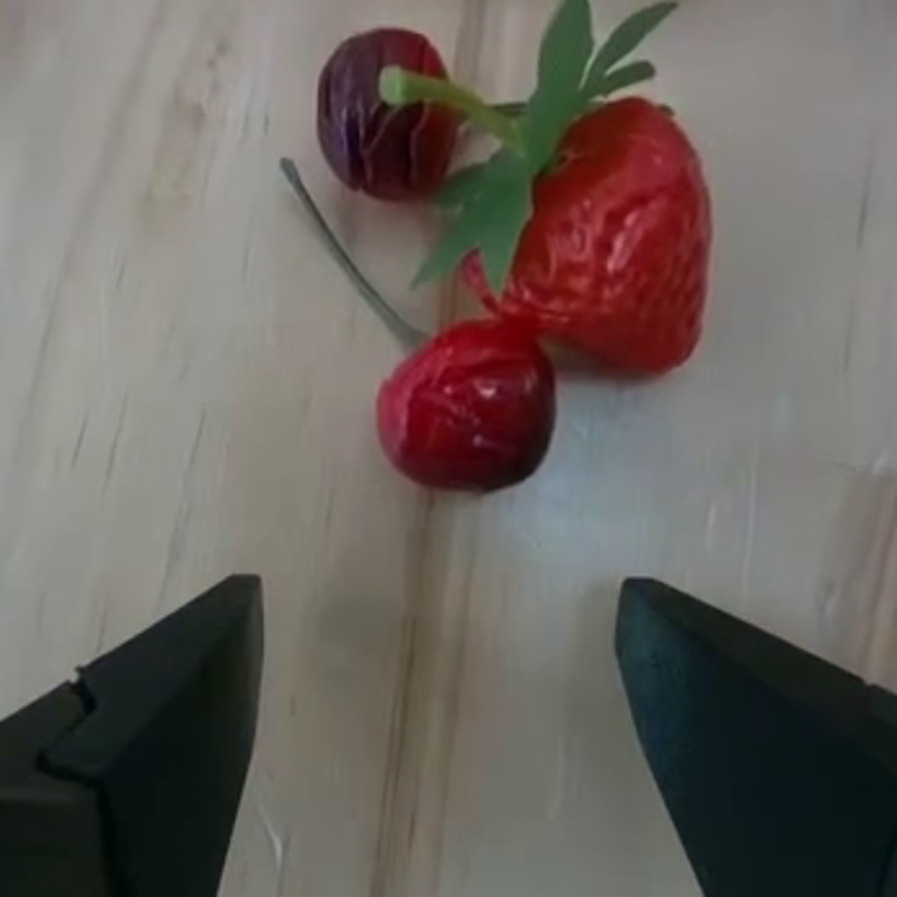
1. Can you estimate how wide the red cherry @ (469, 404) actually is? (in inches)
Around 0.9 in
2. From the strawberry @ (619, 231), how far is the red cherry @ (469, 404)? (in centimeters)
Around 2.6 cm
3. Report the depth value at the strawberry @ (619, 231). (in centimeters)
Around 9.6 cm
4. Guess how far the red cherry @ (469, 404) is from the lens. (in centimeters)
Around 10.3 cm
